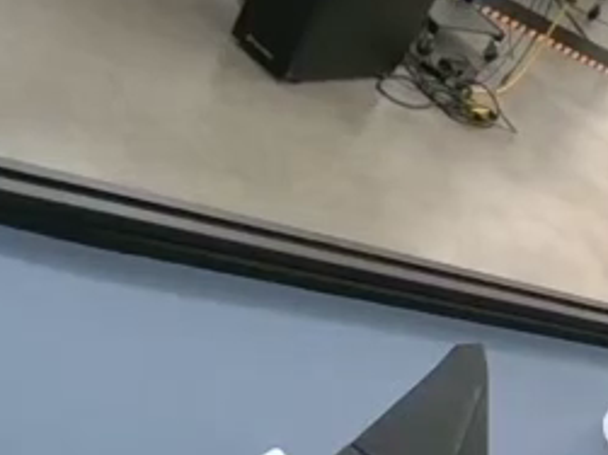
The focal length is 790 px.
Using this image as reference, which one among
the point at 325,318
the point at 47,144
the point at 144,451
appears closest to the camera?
the point at 144,451

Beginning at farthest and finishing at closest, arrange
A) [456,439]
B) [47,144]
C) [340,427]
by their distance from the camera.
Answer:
1. [47,144]
2. [340,427]
3. [456,439]

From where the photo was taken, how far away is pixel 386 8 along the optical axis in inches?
98.09

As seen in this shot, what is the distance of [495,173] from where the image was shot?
2.647 m

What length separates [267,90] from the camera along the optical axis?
2.374 m

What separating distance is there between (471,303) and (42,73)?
1.751 meters

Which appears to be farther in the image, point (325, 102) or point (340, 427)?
point (325, 102)

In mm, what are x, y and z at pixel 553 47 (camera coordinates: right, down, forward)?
(1358, -997, 4146)

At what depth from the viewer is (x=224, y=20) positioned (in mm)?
2599

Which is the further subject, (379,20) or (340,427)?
(379,20)

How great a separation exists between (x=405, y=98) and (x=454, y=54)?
2.025 feet

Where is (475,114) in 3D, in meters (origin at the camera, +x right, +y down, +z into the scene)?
(0.647, -0.426, 2.909)

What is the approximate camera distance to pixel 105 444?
0.268m

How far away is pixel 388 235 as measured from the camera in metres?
2.073

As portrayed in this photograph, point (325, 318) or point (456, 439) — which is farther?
point (325, 318)

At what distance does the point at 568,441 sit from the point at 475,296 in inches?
3.33

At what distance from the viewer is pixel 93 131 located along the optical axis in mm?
1880

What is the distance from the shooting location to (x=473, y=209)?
7.804ft

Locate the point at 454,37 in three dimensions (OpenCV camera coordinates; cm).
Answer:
(65.0, -82.5, 336.1)

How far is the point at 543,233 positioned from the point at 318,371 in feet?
7.481

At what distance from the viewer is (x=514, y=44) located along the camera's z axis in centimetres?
365.7

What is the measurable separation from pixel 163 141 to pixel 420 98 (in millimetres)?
1186

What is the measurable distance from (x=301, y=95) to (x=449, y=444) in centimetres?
240.5
